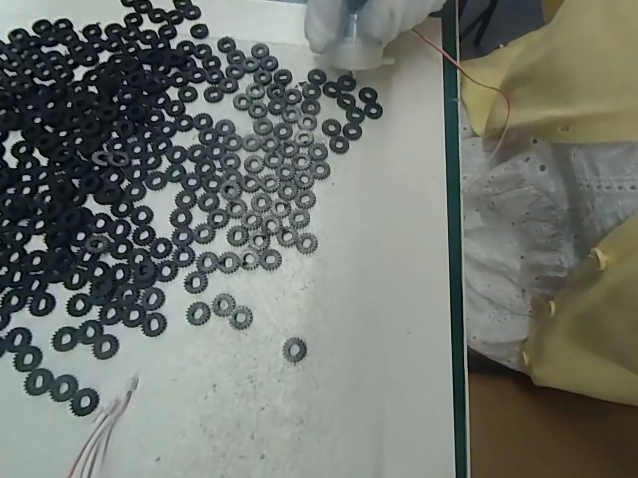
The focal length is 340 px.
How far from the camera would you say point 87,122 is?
17.9 cm

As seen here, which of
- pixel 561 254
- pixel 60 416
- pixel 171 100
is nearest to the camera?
pixel 60 416

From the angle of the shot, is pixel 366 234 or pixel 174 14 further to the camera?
pixel 174 14

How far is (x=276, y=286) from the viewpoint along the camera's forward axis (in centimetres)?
16.1

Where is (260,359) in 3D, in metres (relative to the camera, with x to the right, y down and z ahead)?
(-0.026, 0.054, 0.151)

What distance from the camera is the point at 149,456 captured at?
13.8 centimetres

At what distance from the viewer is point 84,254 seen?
0.528ft

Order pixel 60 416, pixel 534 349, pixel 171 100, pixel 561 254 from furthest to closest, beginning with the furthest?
1. pixel 534 349
2. pixel 561 254
3. pixel 171 100
4. pixel 60 416

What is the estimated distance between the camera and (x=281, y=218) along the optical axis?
170mm

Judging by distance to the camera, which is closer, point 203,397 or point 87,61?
point 203,397

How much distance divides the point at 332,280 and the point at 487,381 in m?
0.27

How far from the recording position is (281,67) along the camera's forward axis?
199 mm

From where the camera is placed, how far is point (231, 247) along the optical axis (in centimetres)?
16.5

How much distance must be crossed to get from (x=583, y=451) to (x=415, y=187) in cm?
25.4

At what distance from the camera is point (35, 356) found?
146mm

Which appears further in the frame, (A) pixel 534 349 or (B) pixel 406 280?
(A) pixel 534 349

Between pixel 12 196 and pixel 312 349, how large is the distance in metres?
0.17

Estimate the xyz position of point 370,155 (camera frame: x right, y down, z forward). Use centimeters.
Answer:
(2.8, -4.6, 18.4)

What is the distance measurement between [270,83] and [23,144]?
13.5cm

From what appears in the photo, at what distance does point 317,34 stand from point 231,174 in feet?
0.27

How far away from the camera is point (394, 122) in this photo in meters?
0.19

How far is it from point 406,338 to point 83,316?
0.15 meters

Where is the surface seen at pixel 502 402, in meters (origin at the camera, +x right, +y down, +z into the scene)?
(0.171, 0.152, 0.313)
